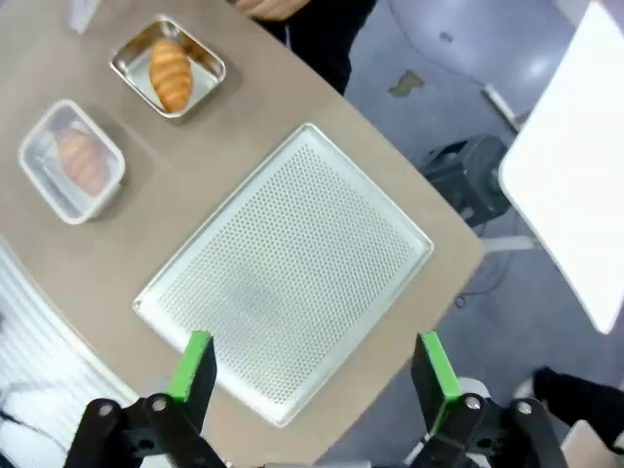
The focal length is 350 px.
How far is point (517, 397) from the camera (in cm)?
161.6
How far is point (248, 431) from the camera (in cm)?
51.8
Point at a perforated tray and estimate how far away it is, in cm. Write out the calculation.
Location: (293, 282)
Endpoints: (217, 212), (360, 341)
Apparent span = sqrt((360 - 217)**2 + (341 - 212)**2) = 193 px
Actual span ~ 30.7 cm
Depth = focal length * actual span / apparent span = 350 * 30.7 / 193 = 55.7 cm
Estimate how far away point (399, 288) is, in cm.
57.4
